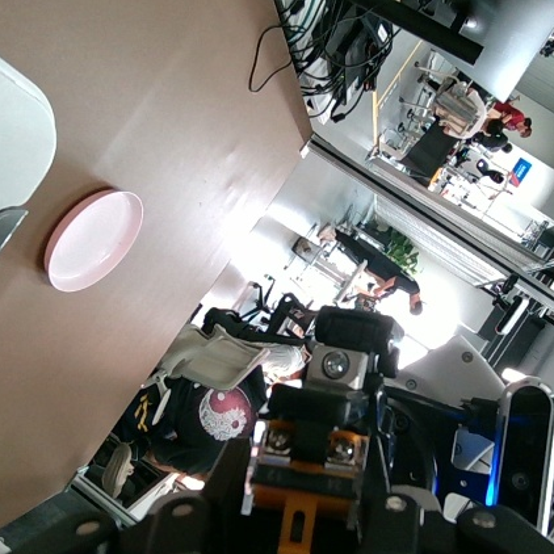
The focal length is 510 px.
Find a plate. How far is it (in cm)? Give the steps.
Position in the image: (96, 234)
Opposite edges: (50, 280), (135, 195)
Span in the image = √((135 − 50)² + (280 − 195)²) = 120 px
Real span ≈ 19.1 cm
Distance = focal length × real span ÷ span in the image = 510 × 19.1 ÷ 120 = 81.2 cm
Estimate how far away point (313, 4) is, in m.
1.037
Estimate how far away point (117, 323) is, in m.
1.117
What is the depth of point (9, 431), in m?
0.966
